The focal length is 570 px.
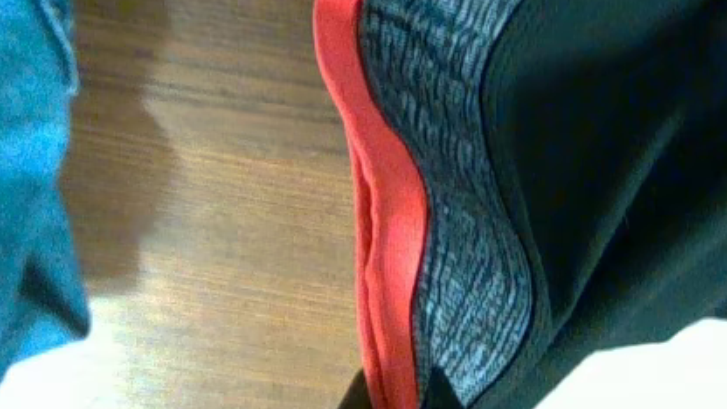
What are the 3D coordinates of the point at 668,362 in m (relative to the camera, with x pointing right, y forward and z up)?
(0.126, 0.226, -0.066)

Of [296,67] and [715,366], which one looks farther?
[715,366]

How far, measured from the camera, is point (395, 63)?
0.180 metres

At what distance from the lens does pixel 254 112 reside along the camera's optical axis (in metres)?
0.189

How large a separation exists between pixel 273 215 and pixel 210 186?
2.4cm

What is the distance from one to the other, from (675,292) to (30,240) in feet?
0.726

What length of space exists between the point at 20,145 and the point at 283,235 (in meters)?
0.084

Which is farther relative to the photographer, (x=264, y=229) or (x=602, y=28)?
(x=264, y=229)

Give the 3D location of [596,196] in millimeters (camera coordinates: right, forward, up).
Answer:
(82, 194, 3)

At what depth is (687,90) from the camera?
0.183 m

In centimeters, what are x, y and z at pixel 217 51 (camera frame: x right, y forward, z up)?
(-4.5, 18.1, 4.8)

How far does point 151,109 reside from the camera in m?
0.189

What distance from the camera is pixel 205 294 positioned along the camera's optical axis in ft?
0.717

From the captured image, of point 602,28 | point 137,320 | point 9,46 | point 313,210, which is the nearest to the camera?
point 9,46

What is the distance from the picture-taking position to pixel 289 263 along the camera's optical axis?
21.2 centimetres

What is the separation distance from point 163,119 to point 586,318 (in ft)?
0.543

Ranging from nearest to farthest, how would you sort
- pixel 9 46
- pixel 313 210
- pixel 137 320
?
1. pixel 9 46
2. pixel 313 210
3. pixel 137 320

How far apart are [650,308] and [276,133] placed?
15.4cm

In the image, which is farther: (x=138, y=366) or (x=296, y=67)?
(x=138, y=366)

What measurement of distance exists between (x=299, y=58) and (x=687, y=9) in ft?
0.415

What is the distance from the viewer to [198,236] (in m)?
0.208

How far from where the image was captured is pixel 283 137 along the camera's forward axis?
19.2cm

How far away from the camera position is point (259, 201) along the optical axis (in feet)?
0.663
